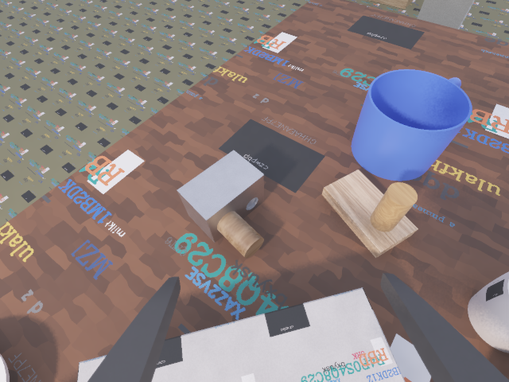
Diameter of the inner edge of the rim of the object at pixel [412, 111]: 8.1 cm
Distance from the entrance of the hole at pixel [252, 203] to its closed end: 0.3 cm
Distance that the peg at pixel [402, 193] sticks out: 4.3 cm
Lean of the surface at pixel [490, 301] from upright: 4 deg
